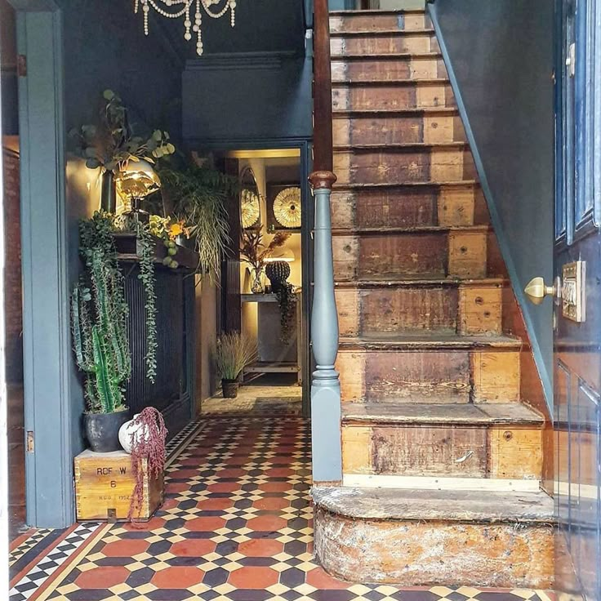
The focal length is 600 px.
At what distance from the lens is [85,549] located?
2.29 metres

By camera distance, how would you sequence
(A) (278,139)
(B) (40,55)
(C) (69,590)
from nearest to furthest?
1. (C) (69,590)
2. (B) (40,55)
3. (A) (278,139)

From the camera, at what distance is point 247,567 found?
2.09 meters

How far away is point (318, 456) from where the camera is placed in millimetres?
2025

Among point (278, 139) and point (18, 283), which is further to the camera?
point (278, 139)

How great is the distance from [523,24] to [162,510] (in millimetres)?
2434

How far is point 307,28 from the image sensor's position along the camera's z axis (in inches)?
167

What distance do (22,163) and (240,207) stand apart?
453cm

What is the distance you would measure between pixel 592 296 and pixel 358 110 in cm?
250

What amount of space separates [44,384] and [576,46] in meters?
2.29

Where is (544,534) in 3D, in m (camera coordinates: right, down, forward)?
(0.73, 0.70, 1.78)

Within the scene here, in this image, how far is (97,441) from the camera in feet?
8.59

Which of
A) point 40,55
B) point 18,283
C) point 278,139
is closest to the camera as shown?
point 40,55

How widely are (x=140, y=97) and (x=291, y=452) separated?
2.38 metres

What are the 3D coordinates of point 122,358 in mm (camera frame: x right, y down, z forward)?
(-790, 255, 2639)

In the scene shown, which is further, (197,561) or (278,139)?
(278,139)

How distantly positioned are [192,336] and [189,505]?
2169 millimetres

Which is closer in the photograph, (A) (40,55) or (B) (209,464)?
(A) (40,55)

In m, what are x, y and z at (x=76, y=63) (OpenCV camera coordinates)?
(-1.02, -1.08, 2.71)

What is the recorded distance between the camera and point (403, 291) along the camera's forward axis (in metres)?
2.50

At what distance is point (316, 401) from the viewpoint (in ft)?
6.57

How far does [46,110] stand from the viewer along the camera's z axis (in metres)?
2.49

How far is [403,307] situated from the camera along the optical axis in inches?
99.1
